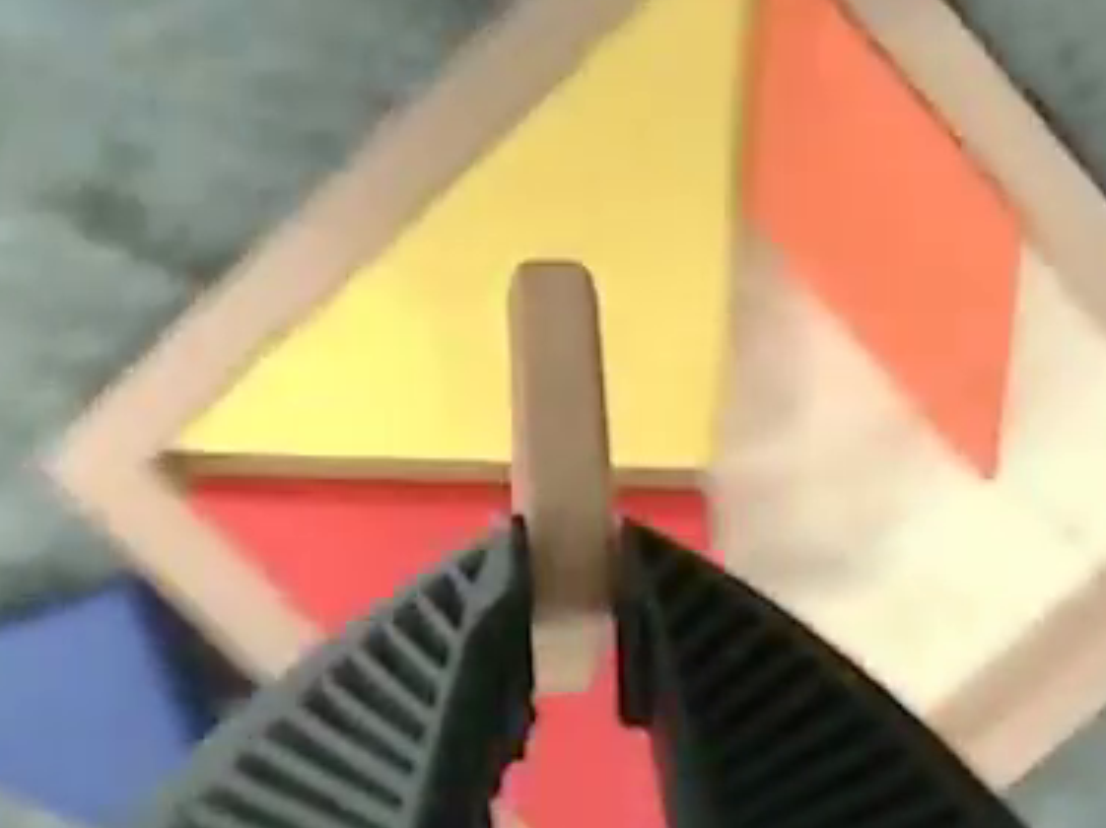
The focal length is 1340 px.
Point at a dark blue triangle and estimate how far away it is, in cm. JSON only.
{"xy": [31, 687], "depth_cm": 17.0}
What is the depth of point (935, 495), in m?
0.176
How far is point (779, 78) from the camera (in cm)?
15.8
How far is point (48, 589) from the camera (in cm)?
17.8
